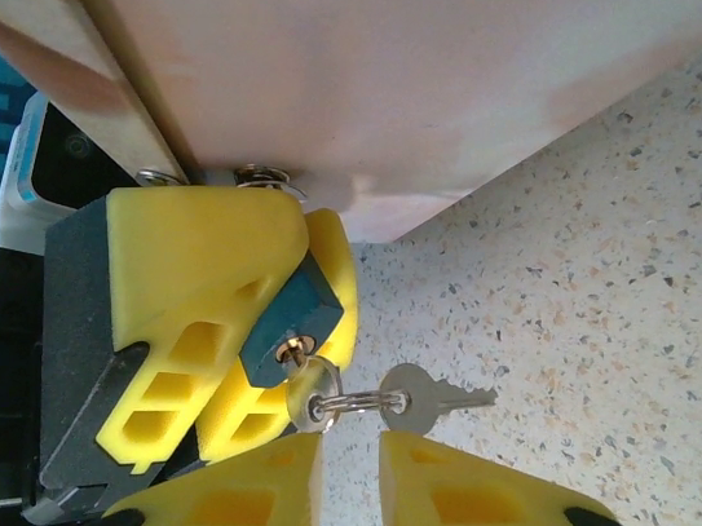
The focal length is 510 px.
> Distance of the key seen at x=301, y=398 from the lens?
98 millimeters
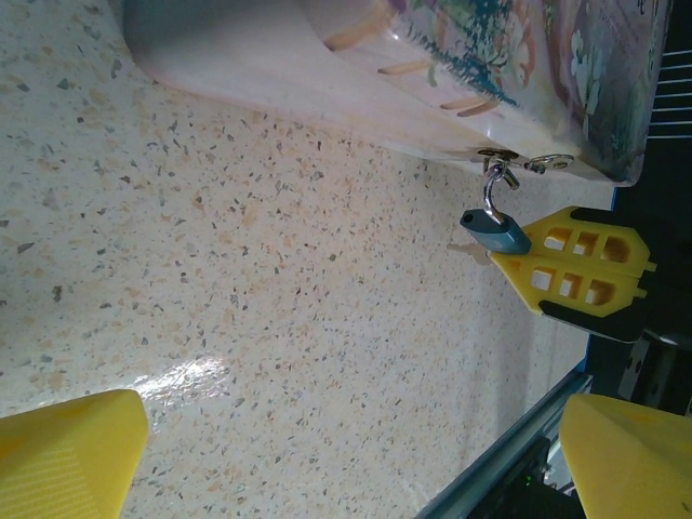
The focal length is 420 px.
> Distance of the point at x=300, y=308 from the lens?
177 millimeters
